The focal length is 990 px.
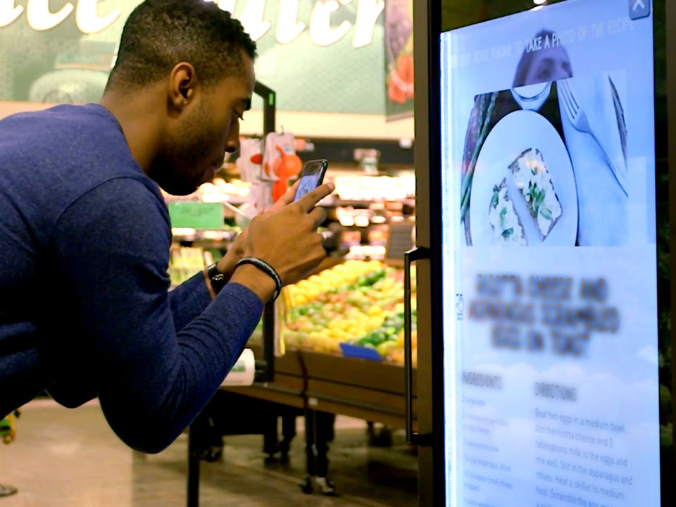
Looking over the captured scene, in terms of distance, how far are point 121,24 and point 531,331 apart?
20.2 feet

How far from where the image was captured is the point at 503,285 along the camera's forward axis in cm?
217

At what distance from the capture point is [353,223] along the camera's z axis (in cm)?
1345

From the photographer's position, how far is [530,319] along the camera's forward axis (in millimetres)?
2111

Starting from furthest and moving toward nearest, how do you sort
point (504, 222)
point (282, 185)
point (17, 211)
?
1. point (282, 185)
2. point (504, 222)
3. point (17, 211)

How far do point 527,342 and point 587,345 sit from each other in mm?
178

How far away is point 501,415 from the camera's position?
2.18 metres

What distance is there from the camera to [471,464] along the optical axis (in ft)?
7.41

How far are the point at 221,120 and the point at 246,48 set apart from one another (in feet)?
0.47

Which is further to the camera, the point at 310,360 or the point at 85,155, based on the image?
the point at 310,360

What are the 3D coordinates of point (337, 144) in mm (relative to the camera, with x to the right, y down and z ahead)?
(-4, -1264, 11453)

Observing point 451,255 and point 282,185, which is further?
point 282,185

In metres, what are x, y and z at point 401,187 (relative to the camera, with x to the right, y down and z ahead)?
(0.86, -0.89, 13.34)

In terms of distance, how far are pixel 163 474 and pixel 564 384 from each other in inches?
193

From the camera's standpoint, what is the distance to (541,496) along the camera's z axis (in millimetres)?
2096

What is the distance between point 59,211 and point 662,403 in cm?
112

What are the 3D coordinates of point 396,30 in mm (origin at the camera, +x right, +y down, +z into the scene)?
(496, -1879, 8312)

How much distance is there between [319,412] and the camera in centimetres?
607

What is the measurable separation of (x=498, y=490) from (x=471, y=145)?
2.55 ft

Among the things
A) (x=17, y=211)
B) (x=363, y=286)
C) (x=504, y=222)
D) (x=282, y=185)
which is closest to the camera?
(x=17, y=211)

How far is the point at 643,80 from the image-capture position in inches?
70.8

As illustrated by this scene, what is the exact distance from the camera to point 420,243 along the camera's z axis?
7.52 feet

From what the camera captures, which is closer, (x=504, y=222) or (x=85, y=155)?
(x=85, y=155)
